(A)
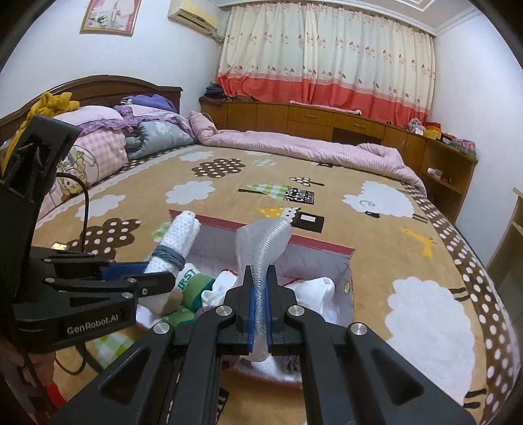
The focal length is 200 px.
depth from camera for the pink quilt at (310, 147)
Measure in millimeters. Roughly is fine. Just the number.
1025
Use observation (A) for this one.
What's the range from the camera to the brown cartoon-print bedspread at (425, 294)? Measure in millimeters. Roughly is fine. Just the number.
266
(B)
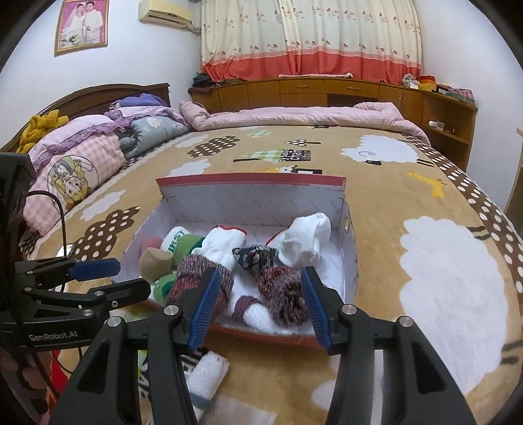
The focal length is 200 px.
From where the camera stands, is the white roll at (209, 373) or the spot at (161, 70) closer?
white roll at (209, 373)
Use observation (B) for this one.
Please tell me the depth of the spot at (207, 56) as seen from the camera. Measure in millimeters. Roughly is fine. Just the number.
1941
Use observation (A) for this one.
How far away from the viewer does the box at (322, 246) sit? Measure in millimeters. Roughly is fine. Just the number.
243
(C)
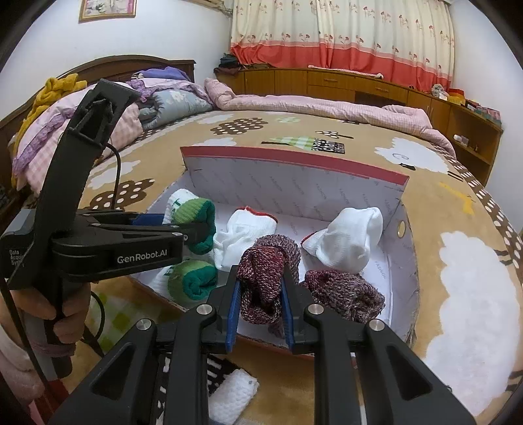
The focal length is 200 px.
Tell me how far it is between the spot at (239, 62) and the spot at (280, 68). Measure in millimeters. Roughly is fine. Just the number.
556
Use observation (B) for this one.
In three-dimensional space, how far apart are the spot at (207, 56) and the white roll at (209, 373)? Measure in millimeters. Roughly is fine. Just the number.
2997
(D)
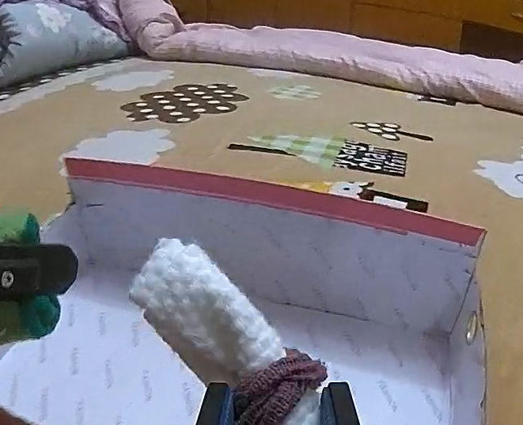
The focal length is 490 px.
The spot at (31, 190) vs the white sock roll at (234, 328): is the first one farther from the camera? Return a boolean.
True
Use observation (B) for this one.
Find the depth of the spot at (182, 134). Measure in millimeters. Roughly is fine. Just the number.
1190
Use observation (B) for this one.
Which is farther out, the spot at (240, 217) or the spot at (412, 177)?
spot at (412, 177)
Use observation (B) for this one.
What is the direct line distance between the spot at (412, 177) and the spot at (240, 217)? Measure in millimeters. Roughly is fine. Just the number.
431
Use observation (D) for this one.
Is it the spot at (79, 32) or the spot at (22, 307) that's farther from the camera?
spot at (79, 32)
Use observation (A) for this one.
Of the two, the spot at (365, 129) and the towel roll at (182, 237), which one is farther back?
spot at (365, 129)
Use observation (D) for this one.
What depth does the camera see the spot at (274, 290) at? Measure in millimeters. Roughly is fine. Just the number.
319
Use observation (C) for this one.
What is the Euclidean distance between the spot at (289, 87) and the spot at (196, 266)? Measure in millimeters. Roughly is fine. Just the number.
2345
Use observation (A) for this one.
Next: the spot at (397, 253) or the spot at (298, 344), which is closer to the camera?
spot at (298, 344)
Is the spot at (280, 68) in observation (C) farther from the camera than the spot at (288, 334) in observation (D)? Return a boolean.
True
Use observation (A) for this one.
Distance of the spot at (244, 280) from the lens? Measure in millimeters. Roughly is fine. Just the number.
104
